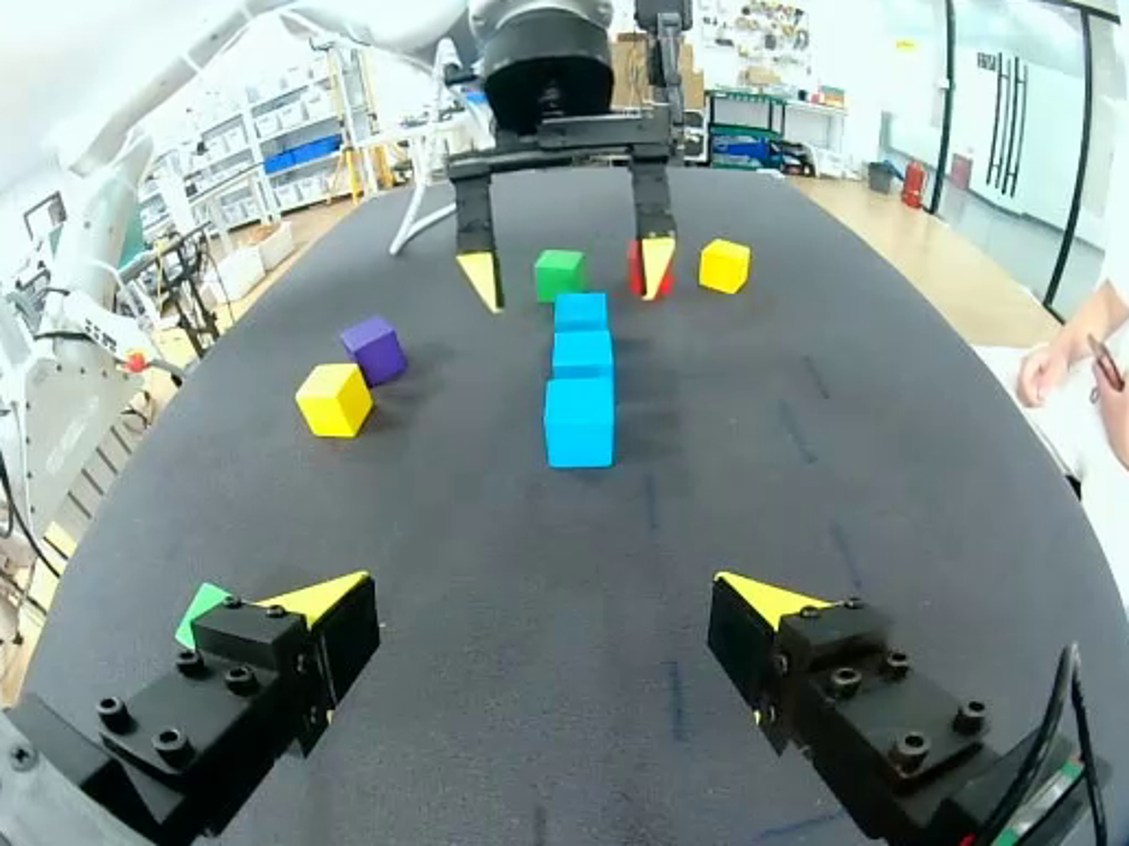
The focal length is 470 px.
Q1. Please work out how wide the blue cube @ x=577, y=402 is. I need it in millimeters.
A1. ~29 millimeters

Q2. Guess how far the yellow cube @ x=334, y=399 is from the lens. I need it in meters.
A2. ~0.226 meters

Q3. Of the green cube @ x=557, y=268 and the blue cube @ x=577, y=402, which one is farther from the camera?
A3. the green cube

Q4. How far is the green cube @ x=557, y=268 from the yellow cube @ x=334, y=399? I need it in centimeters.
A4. ~17.6 centimeters

